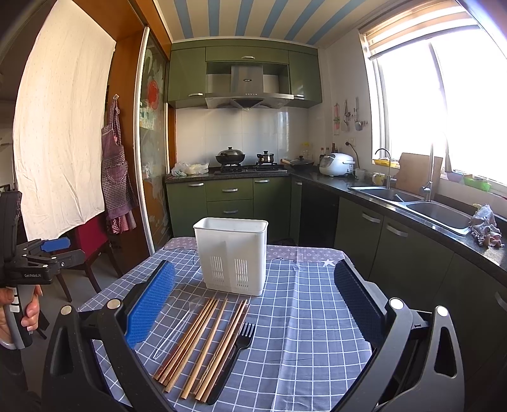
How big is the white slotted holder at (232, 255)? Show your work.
Physical span ≈ 16.2 cm
Edge pixels: (227, 292), (231, 218)
Span in pixels = √((231 − 227)² + (292 − 218)²) = 74 px
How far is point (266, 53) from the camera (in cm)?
166.2
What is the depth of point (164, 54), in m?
1.38
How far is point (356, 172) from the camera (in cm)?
152.9
